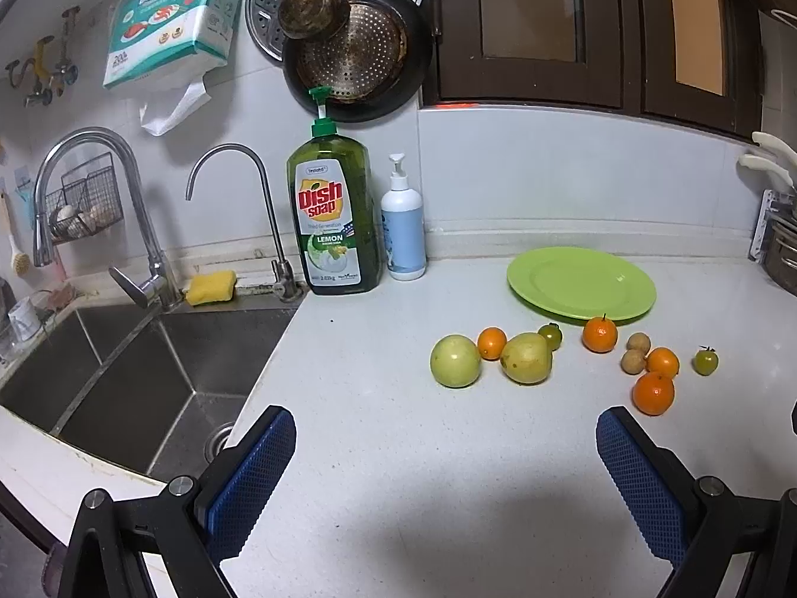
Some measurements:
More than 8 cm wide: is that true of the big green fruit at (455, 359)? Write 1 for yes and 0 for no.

0

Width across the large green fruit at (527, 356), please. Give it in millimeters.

Around 49 mm.

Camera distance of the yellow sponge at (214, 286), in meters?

Around 0.545 m.

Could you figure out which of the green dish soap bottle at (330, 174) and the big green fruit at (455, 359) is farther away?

The green dish soap bottle.

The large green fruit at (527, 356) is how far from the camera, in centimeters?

Around 32.8 cm.

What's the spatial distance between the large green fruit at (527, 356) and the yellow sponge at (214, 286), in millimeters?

Around 532 mm.

